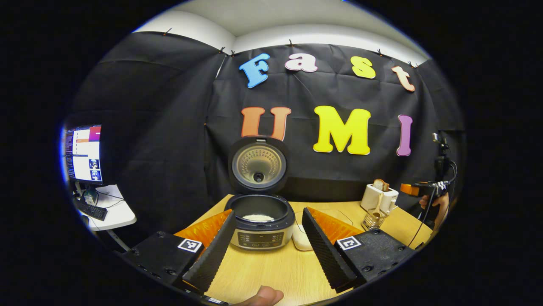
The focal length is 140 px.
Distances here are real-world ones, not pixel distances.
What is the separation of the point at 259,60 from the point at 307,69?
387mm

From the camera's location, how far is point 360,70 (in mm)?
550

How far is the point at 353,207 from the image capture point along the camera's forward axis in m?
0.611

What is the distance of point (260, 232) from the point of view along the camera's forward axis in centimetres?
27.6

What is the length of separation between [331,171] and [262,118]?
0.545m

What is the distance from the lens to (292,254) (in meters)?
0.297

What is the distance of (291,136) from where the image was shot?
29.74 inches

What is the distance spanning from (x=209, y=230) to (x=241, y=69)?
1141 millimetres

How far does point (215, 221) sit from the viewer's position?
0.357 feet

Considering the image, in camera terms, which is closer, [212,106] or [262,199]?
[262,199]

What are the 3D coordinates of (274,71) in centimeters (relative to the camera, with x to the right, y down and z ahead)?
(2.7, -65.2, 77.0)

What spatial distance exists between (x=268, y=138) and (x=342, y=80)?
0.669 meters

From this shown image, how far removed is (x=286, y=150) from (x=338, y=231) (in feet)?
1.194

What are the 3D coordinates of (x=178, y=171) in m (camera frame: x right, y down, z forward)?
(-0.604, 0.127, 0.721)

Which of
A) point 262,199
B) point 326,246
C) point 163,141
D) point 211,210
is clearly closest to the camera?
point 326,246

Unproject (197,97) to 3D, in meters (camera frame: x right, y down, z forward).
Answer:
(-0.526, -0.465, 0.785)

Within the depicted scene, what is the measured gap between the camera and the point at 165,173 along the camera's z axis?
2.122ft

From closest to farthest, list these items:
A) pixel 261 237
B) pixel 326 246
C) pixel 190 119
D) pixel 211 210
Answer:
pixel 326 246 → pixel 261 237 → pixel 211 210 → pixel 190 119

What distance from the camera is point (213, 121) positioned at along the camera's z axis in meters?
0.851

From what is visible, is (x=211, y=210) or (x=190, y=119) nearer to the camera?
(x=211, y=210)

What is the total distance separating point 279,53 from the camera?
2.422ft

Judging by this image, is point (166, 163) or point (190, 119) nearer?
point (166, 163)

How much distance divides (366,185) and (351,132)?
372 millimetres
